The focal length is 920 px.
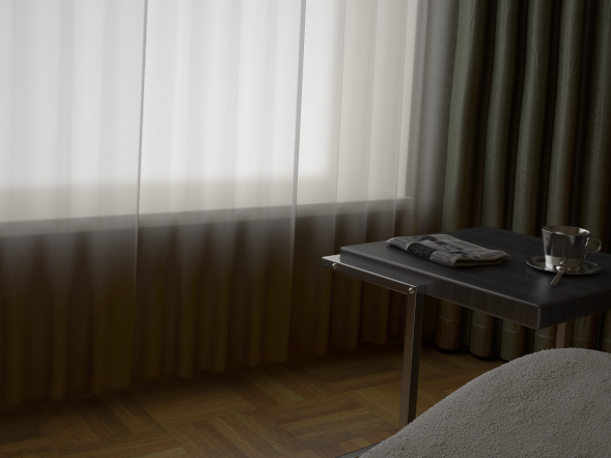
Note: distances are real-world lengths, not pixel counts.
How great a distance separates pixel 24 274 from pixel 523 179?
56.0 inches

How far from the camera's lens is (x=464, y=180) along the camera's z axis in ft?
9.10

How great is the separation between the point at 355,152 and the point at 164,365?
0.80m

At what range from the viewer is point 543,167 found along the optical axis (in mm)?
2739

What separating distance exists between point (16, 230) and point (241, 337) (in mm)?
723

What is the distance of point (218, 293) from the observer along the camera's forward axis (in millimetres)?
2514

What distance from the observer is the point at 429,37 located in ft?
8.86

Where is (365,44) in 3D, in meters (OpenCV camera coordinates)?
(0.17, -0.53, 2.60)

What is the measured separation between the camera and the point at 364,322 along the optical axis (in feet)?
9.32

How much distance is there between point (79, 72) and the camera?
2.22 meters

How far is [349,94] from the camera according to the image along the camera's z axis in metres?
2.64

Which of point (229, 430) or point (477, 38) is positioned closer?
point (229, 430)

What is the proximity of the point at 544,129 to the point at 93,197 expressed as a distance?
131 cm

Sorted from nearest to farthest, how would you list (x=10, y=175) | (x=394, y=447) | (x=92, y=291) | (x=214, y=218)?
(x=394, y=447) < (x=10, y=175) < (x=92, y=291) < (x=214, y=218)

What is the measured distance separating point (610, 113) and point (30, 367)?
172 cm

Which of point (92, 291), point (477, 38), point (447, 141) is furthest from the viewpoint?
point (447, 141)

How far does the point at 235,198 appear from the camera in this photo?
250 centimetres

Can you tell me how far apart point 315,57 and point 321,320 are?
0.76m

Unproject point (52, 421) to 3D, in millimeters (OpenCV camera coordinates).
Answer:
(-613, 464, 2295)

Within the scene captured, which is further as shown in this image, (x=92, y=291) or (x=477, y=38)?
(x=477, y=38)

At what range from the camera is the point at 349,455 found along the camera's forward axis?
6.98 ft

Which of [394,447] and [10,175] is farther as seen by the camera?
[10,175]

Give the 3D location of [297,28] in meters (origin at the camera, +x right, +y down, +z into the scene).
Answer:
(-0.02, -0.55, 2.47)
